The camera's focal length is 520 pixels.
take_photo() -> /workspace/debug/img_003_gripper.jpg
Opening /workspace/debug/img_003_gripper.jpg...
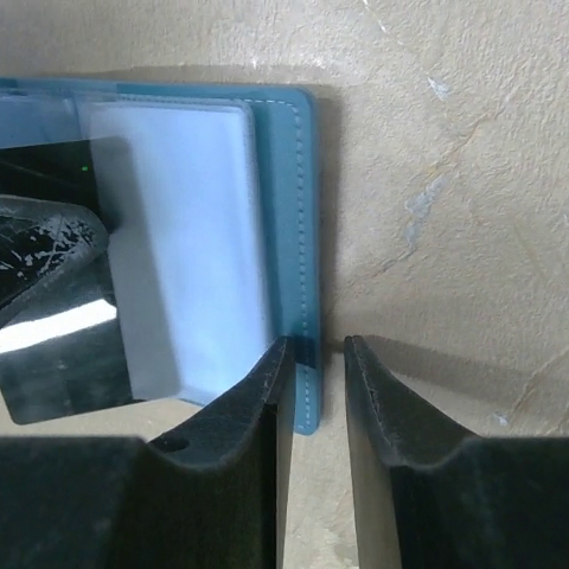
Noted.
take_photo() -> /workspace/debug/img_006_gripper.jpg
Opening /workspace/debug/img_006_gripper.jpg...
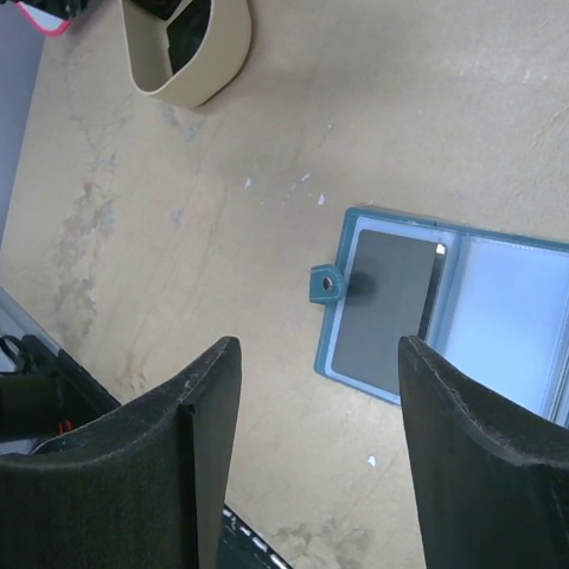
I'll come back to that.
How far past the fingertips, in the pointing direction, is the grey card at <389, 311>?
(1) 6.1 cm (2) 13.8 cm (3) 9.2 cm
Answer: (3)
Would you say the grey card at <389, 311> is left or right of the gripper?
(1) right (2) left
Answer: (1)
